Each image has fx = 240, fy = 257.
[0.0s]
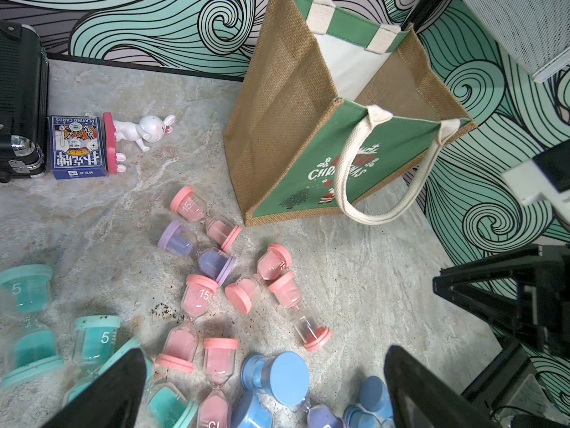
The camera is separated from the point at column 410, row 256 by 561 millimeters.
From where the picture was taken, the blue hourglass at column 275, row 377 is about 239 millimeters away.
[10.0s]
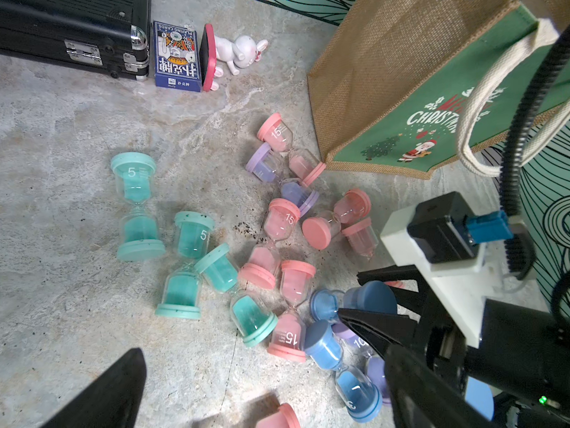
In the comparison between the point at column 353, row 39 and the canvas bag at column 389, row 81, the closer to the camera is the canvas bag at column 389, row 81.
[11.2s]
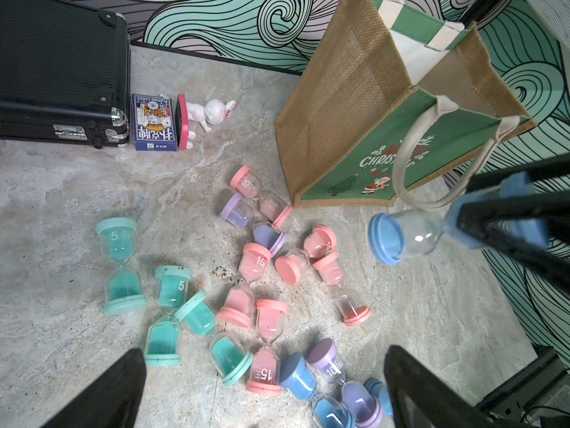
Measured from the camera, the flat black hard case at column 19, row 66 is 265 millimeters away.
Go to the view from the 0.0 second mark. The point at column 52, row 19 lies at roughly 359 millimeters from the camera.
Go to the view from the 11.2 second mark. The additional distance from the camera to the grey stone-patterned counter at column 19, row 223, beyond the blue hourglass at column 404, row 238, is 41 millimeters.
